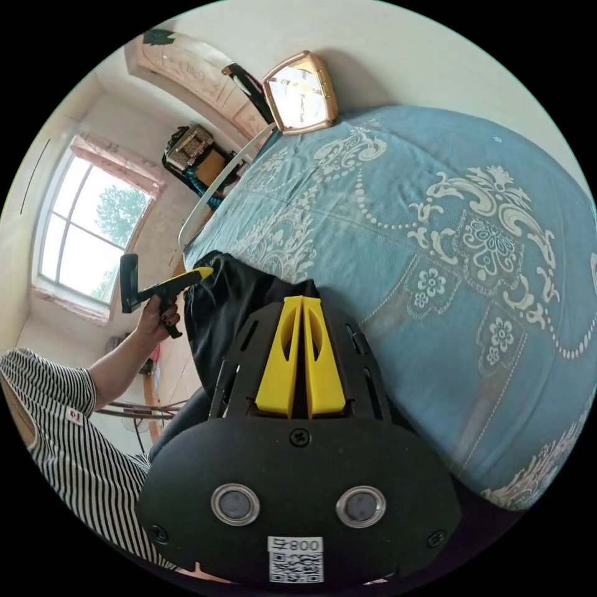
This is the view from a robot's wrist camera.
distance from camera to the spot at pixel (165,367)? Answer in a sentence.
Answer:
Seen from the camera, the spot at pixel (165,367) lies at a depth of 94.4 inches.
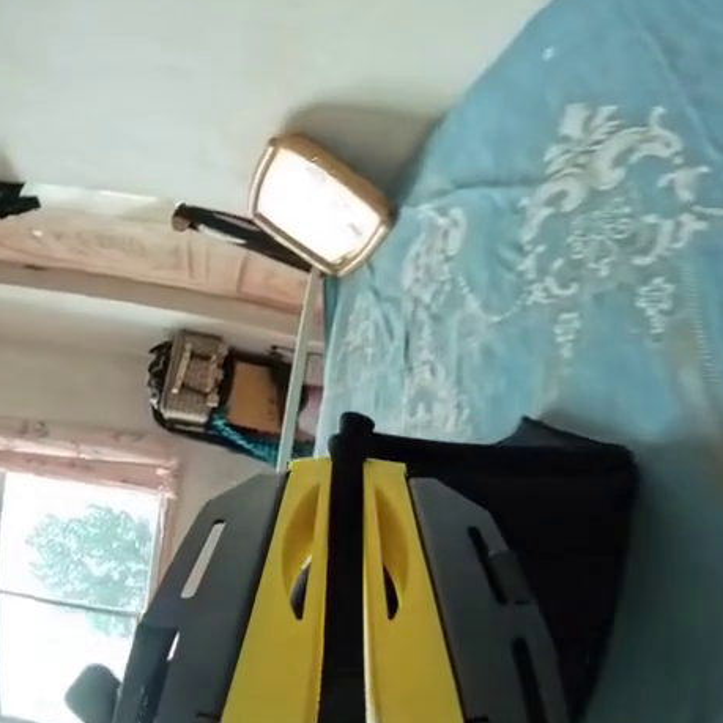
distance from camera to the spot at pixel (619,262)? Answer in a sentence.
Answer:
Seen from the camera, the spot at pixel (619,262) lies at a depth of 18.0 inches.
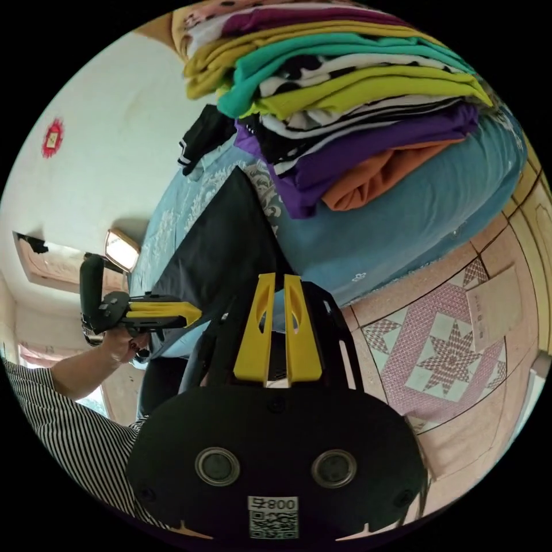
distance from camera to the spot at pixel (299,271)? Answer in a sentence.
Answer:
Seen from the camera, the spot at pixel (299,271) lies at a depth of 10.1 inches.
